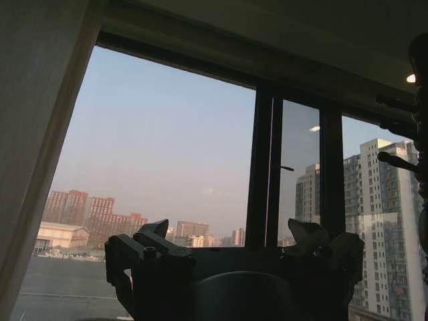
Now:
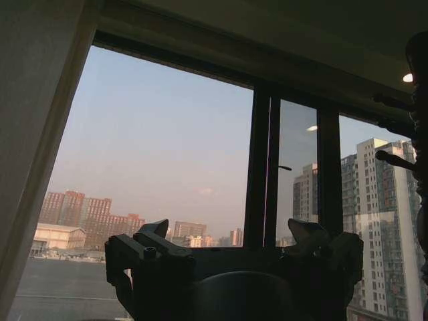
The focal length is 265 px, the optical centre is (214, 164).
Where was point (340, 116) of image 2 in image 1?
[343, 117]
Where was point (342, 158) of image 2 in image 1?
[345, 159]
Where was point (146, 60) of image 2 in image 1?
[149, 60]
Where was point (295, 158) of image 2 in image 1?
[298, 158]
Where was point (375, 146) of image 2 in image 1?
[379, 146]
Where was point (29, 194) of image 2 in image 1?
[33, 193]
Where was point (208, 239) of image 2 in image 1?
[211, 238]
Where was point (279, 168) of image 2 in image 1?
[282, 168]
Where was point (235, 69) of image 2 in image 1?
[238, 70]
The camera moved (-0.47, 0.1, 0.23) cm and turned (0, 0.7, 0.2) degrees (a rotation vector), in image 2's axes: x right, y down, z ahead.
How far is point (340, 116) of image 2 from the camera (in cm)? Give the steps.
Same point in image 1: (343, 117)
Lens distortion: small
Corrected for the turn = (343, 117) rotated by (0, -0.7, -0.2) degrees = (339, 117)
Parallax in x = 339 - 340 = -1 px, too small to triangulate
Estimated depth: about 141.4 cm
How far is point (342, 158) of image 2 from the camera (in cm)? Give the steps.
Same point in image 1: (345, 159)
Lens distortion: small
Corrected for the turn = (345, 159) rotated by (0, -0.7, -0.2) degrees = (341, 159)
Parallax in x = 341 - 342 = -1 px, too small to triangulate
Estimated depth: about 135.7 cm
